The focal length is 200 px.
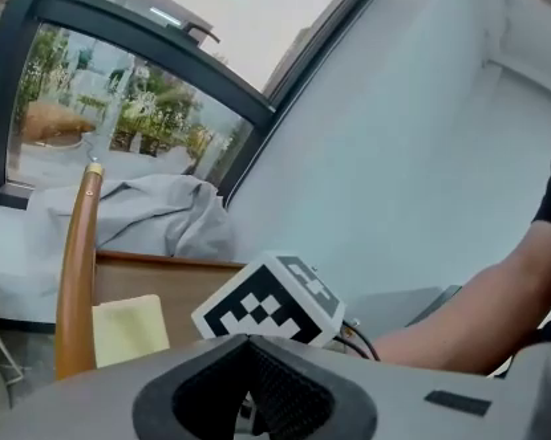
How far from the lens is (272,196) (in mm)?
732

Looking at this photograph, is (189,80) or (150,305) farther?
(189,80)

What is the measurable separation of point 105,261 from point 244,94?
68.2 cm

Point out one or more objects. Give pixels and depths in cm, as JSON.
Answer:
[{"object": "cloth", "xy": [132, 329], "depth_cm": 14.8}]

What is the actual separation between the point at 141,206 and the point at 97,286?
0.389 meters

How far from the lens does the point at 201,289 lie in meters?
0.356

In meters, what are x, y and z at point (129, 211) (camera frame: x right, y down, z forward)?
(-0.428, -0.034, 0.499)

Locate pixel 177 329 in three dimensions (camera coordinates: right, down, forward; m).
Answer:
(-0.149, 0.170, 0.259)

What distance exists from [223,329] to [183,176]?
669 mm

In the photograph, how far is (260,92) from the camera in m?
0.718

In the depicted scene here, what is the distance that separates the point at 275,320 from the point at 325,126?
0.698 m

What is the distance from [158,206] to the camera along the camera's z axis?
0.575 m

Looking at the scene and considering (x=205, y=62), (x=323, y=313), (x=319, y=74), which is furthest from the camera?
(x=319, y=74)

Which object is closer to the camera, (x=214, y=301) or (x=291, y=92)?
(x=214, y=301)

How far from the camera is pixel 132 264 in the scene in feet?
0.940

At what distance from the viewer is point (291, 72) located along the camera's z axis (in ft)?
2.263

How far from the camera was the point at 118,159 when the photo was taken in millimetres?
709

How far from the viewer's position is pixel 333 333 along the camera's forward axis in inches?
3.79
